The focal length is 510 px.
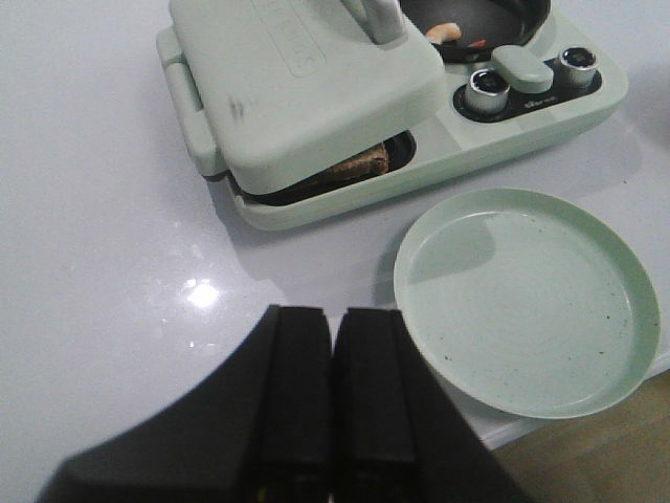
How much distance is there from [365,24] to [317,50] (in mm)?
40

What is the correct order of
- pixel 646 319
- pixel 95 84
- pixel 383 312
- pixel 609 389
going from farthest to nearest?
pixel 95 84
pixel 646 319
pixel 609 389
pixel 383 312

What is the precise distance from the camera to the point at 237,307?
0.395m

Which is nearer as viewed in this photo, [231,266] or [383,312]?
[383,312]

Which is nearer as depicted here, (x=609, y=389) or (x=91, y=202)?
(x=609, y=389)

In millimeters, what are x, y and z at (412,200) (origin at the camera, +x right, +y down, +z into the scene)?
(67, -24, 446)

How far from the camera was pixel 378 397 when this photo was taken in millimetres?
81

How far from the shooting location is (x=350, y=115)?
33.9 cm

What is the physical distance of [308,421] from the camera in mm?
77

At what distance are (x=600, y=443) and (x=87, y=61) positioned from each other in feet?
3.644

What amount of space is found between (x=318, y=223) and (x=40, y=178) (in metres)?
0.262

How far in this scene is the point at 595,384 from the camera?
34.6cm

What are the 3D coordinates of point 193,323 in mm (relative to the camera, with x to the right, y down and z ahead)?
(-108, 72, 389)

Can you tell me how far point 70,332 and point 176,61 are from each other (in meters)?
0.233

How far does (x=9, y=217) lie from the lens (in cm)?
44.8

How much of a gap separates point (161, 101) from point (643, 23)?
1.771 feet

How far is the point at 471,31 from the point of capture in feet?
1.619

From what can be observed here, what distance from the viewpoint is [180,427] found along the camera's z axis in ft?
0.231

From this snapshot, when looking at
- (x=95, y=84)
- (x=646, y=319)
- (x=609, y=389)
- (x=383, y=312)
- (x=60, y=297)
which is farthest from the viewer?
(x=95, y=84)

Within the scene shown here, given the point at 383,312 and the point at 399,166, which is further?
the point at 399,166

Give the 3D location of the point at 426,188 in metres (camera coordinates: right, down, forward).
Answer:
(0.080, -0.035, 0.452)

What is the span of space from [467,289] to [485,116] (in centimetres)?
14.0

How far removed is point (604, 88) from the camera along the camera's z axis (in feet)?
1.429
